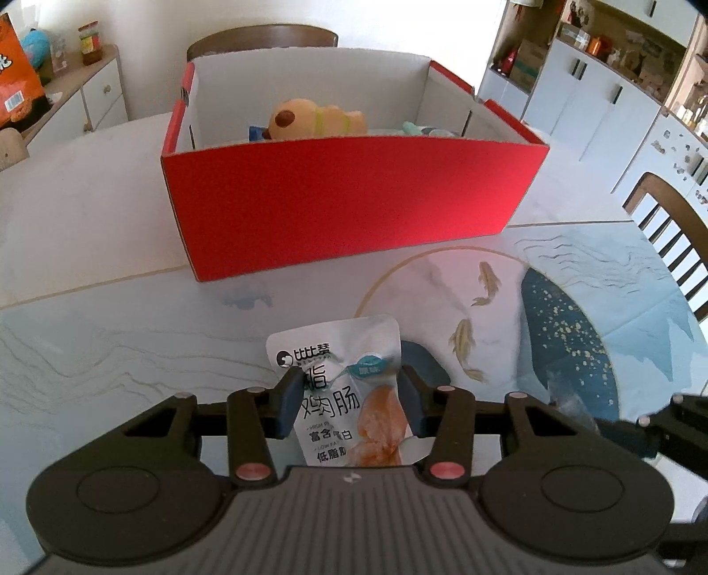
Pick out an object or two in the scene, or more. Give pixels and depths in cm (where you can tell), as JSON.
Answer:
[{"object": "red cardboard box", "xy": [349, 199], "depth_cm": 20.4}, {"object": "mat", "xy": [571, 335], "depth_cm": 24.5}, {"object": "sideboard", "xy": [89, 97]}, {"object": "white snack pouch", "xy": [336, 349], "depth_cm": 15.7}, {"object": "yellow plush toy", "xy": [309, 119], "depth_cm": 20.0}]

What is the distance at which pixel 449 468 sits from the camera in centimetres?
6.0

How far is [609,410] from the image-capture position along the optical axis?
0.206 metres

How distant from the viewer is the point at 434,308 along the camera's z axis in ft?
0.793

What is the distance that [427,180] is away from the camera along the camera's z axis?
0.210 metres

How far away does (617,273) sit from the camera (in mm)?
311

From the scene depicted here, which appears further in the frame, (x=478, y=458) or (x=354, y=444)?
(x=478, y=458)

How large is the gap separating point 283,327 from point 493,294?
0.557ft

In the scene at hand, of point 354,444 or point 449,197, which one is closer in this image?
point 354,444

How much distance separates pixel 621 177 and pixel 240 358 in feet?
7.539

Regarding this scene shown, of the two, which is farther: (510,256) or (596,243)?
(596,243)

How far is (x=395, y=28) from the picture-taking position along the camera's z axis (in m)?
0.834

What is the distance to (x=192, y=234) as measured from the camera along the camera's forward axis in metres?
0.185

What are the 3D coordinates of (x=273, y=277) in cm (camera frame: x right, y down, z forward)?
(-5.6, -1.2, 23.8)

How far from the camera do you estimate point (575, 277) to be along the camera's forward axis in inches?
11.43

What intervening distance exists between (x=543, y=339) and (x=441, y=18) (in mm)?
1160

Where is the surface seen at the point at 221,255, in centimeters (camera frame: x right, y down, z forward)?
(-8.7, -2.6, 21.0)

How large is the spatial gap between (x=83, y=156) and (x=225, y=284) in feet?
1.083
